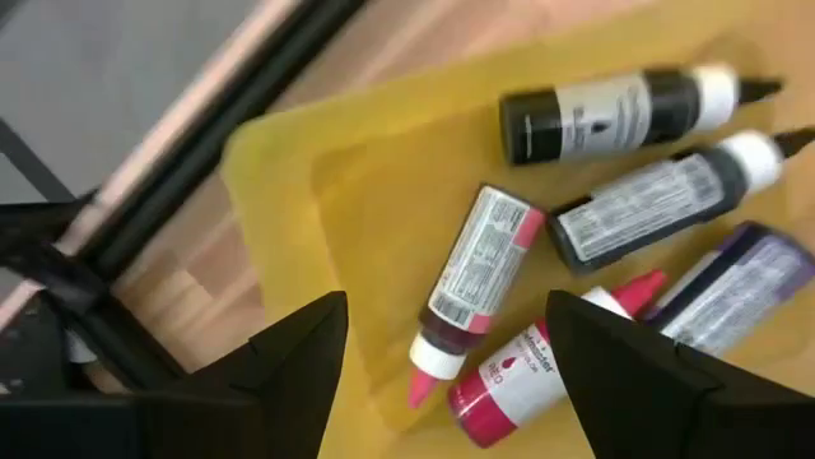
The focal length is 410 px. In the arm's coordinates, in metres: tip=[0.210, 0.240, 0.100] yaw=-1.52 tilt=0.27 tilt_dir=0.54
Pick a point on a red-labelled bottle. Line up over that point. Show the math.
Red-labelled bottle: pixel (504, 221)
Going straight down, the gripper lands at: (457, 256)
Offset right in the image ≈ 0.021 m
Offset up in the image ≈ 0.016 m
Image right, in the arm's axes = (cos(yaw), sin(yaw)) = (cos(-1.52), sin(-1.52)) = (0.051, -0.999)
Image up, in the arm's axes = (-sin(yaw), cos(yaw)) = (0.999, 0.051)
Move = offset right × image right + offset up × image up = 0.021 × (0.051, -0.999) + 0.016 × (0.999, 0.051) = (0.017, -0.020) m
New position = tip + move = (0.210, 0.240) + (0.017, -0.020) = (0.227, 0.220) m
Distance to move = √(0.017² + (-0.020)²) = 0.026 m
Lined up before moving (within 0.02 m)? 0.026 ≥ 0.02, so no
